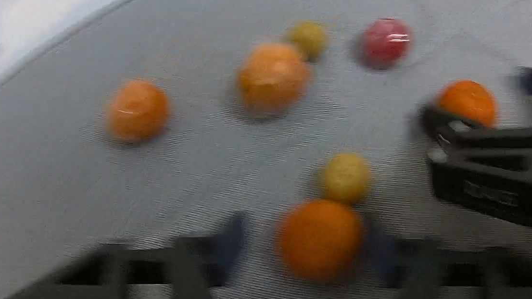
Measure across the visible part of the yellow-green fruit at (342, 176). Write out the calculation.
Physical span: about 2.4 cm
Edges: (321, 170), (370, 185)
Span in the image = sqrt((370 - 321)^2 + (185 - 170)^2) = 51 px
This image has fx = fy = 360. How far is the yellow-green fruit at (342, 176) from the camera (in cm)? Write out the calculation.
Depth = focal length * physical span / span in the image = 360 * 2.4 / 51 = 16.9 cm
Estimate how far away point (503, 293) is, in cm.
6.4
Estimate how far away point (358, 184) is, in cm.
16.2
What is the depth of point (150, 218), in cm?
16.9
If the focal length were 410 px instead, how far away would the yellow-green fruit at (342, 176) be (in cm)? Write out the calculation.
Depth = focal length * physical span / span in the image = 410 * 2.4 / 51 = 19.3 cm
